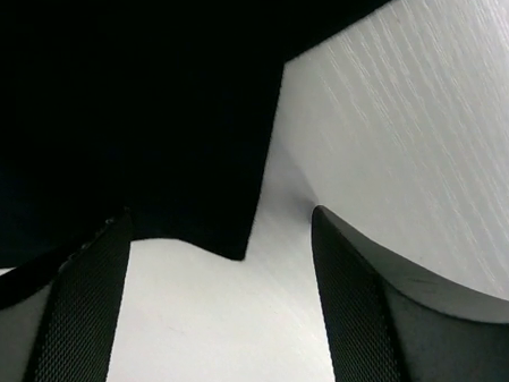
**Question:** Sighting down the gripper, is the black cloth at (65, 49) within 4 cm of that line? Write 1 for yes and 0 for no.
**Answer:** 0

